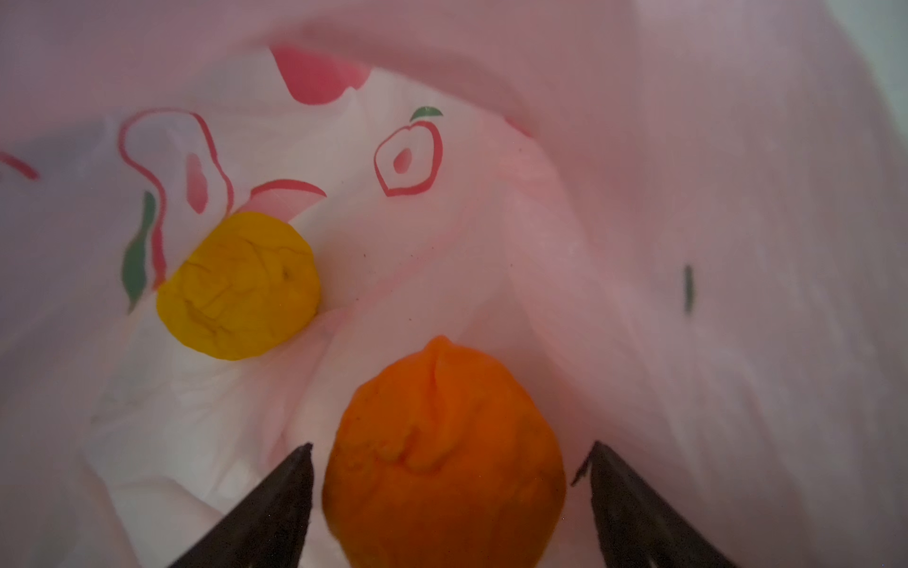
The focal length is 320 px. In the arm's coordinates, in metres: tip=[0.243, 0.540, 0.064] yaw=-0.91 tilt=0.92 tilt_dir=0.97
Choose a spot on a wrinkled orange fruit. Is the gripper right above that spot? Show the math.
Wrinkled orange fruit: at (445, 472)
Spot straight below the gripper: (449, 461)
Error right in the image: about 0.005 m
Error up in the image: about 0.000 m
Image right, in the arm's axes = (cos(yaw), sin(yaw)) = (cos(-0.91), sin(-0.91)) = (0.614, -0.790)
Image up, in the arm's axes = (-sin(yaw), cos(yaw)) = (0.790, 0.614)
Move = error right * image right + error up * image up = 0.005 * (0.614, -0.790) + 0.000 * (0.790, 0.614) = (0.003, -0.004) m
Goal = tip + move = (0.243, 0.540) + (0.003, -0.004) = (0.246, 0.536) m
Distance to move = sqrt(0.003^2 + (-0.004)^2) = 0.005 m
Lined up (within 0.02 m)? 0.005 < 0.02, so yes
